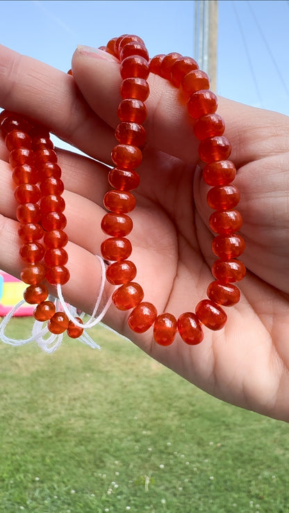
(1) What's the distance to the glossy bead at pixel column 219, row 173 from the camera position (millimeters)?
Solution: Estimated at 221 millimeters.
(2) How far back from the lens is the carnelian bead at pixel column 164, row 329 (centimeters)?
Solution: Estimated at 22.2 centimeters.
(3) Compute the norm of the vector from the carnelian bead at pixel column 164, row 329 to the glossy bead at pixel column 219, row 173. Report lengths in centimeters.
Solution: 5.0 centimeters or so.
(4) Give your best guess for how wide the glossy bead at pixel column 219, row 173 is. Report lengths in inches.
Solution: Approximately 0.4 inches.
